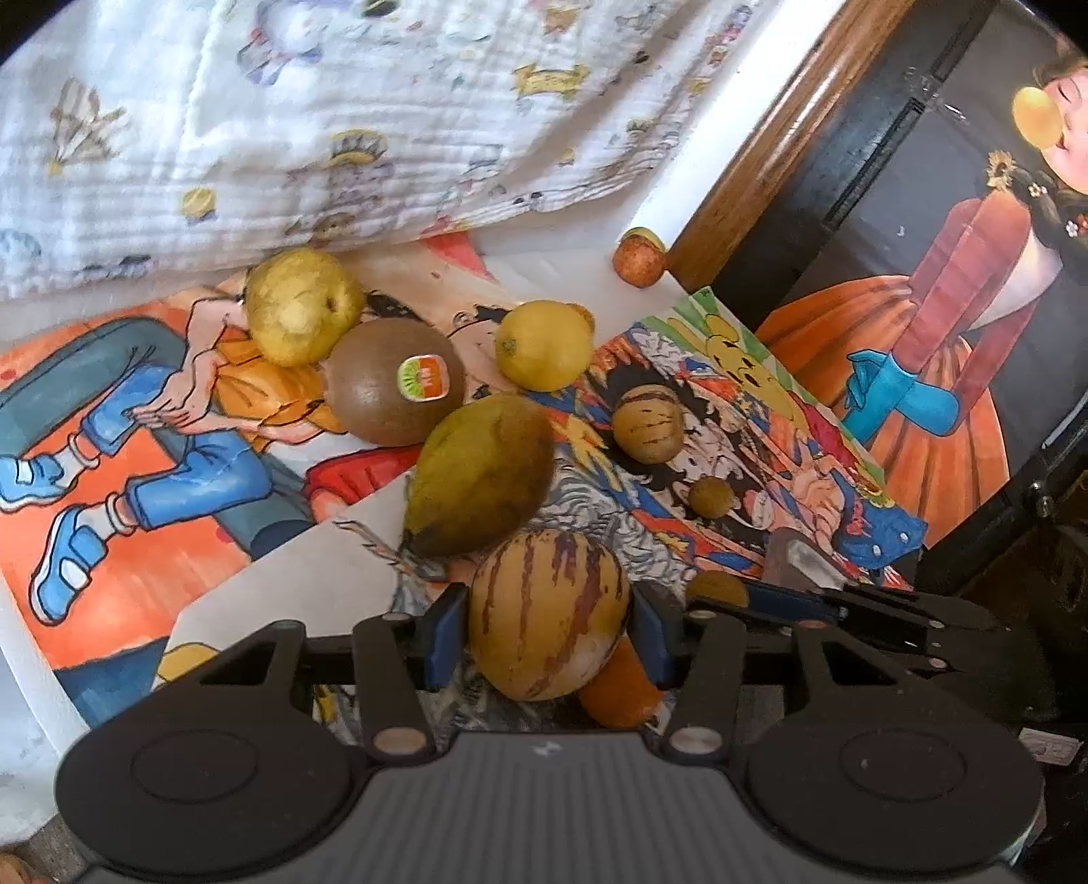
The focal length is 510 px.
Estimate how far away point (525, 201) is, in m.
0.35
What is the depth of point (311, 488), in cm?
17.4
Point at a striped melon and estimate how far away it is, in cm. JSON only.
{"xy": [548, 613], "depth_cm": 12.2}
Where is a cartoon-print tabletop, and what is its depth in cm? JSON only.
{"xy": [171, 477], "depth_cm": 13.7}
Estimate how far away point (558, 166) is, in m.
0.35
